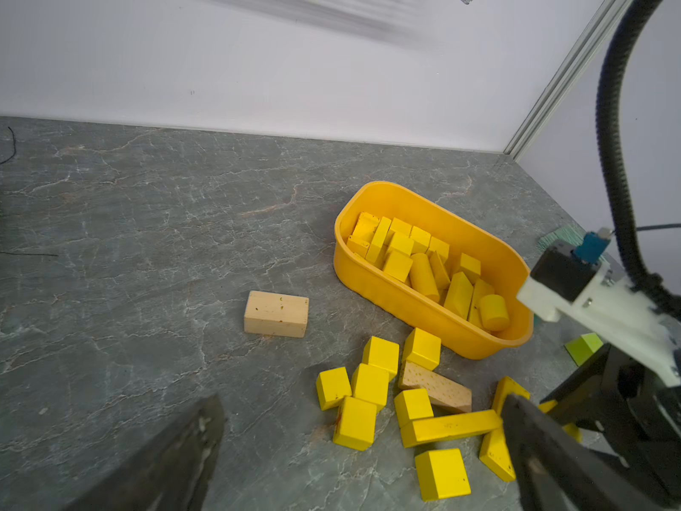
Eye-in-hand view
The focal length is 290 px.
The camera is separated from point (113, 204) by 14.1 inches.
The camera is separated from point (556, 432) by 2.9 inches.
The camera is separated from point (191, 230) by 14.2 inches.
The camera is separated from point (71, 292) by 11.2 inches.
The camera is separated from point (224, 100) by 19.3 inches.
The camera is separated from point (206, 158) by 17.7 inches.
